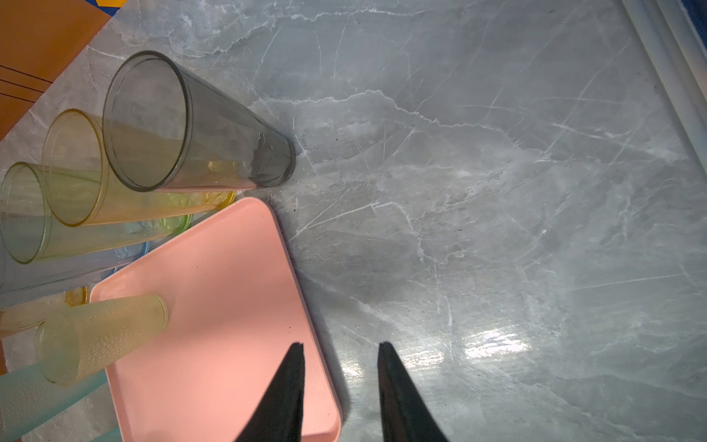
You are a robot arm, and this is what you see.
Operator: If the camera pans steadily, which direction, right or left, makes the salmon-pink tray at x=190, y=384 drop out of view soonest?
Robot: Right
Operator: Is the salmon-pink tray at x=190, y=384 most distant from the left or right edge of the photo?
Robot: Right
